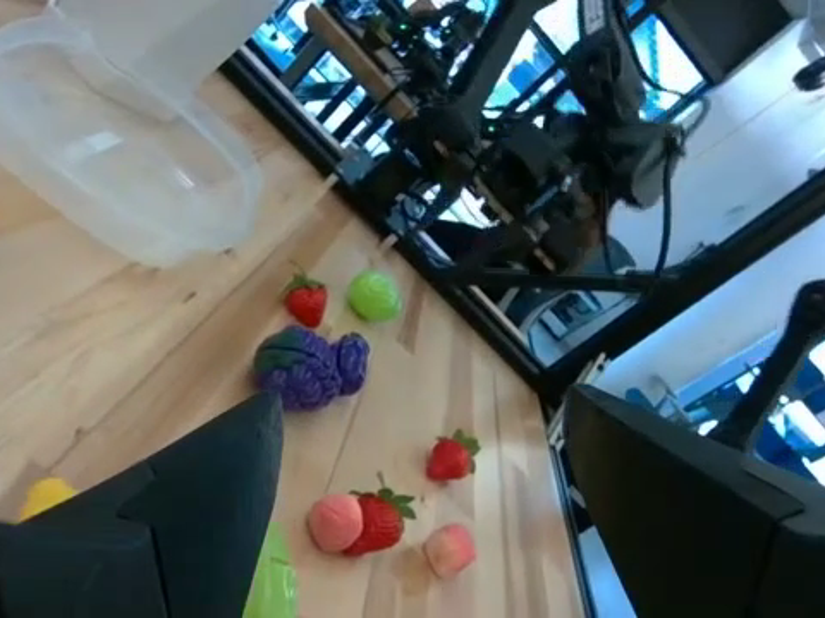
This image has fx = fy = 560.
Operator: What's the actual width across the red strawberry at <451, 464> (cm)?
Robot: 3.6 cm
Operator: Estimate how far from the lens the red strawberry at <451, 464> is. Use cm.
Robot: 43.7 cm
